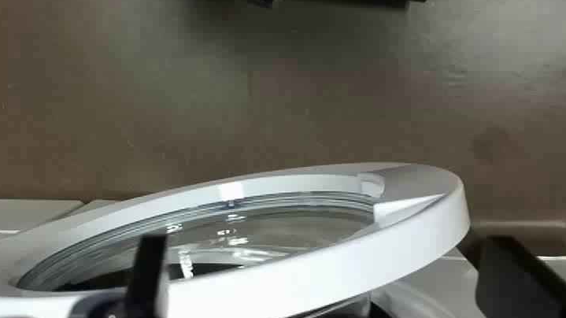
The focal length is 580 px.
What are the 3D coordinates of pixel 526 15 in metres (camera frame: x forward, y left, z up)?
(1.180, -0.456, 0.271)

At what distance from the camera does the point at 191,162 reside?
123.6 cm

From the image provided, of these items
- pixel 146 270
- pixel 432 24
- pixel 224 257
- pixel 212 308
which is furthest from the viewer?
pixel 432 24

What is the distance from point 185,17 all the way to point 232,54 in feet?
0.408

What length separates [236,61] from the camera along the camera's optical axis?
1.208 metres

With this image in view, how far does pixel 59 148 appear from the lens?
124.1 centimetres

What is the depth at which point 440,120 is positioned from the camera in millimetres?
1211

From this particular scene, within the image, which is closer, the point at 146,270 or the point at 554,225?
the point at 146,270

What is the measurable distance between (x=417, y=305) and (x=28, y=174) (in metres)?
0.912

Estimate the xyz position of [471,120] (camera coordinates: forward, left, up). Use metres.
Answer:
(1.210, -0.371, 0.076)

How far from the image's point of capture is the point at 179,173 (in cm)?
123.9

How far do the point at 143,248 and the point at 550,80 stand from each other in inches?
47.22

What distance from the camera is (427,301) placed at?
74.6 centimetres

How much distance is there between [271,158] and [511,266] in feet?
3.559

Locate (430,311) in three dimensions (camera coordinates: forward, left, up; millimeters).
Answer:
(728, -179, -188)

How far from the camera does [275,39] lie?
1.200 metres

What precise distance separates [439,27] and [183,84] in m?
0.523

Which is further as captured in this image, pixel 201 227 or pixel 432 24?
pixel 432 24

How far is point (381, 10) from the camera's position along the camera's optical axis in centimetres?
118.8

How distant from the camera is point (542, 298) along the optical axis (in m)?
0.135

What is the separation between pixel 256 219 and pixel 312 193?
0.085 meters

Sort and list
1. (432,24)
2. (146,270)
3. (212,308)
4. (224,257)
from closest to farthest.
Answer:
(146,270), (212,308), (224,257), (432,24)

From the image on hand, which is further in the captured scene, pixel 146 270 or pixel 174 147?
pixel 174 147
